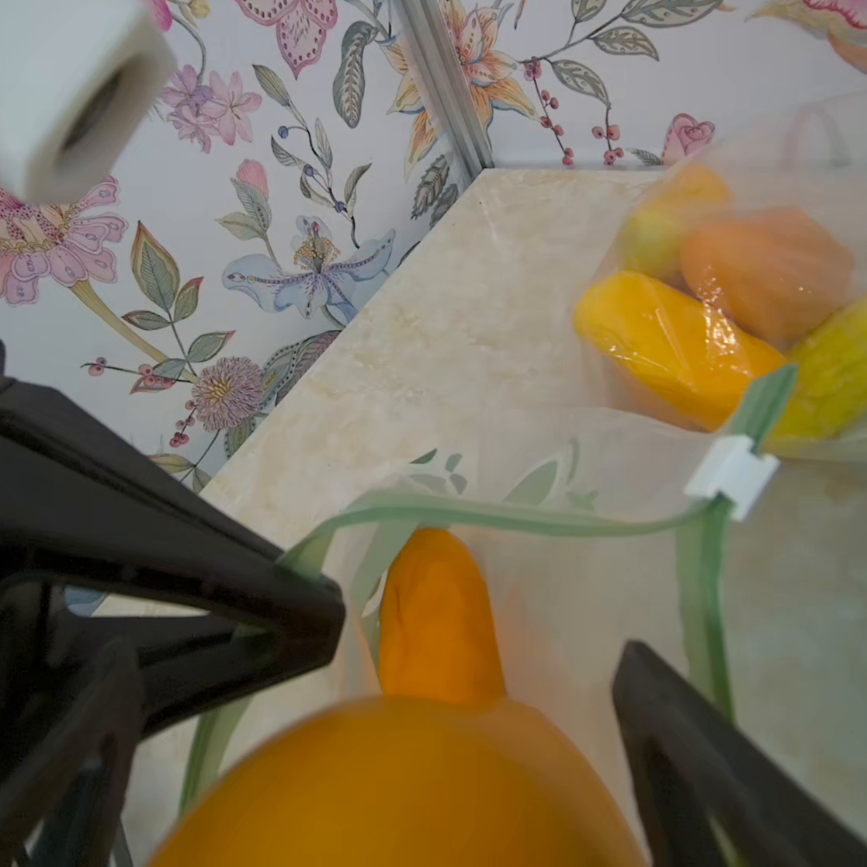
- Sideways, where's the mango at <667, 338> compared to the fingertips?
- Best guess: 14.2 cm to the right.
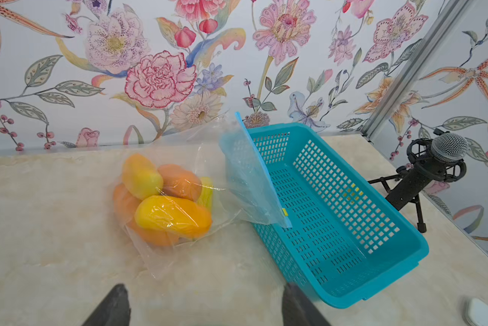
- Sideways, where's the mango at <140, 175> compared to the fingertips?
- Best guess: 10.3 cm to the left.
